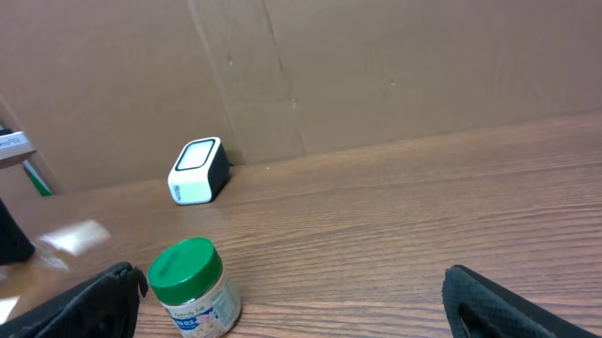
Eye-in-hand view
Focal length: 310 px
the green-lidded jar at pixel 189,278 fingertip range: 21 centimetres
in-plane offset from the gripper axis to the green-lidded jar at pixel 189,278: 10 centimetres to the left / 13 centimetres down
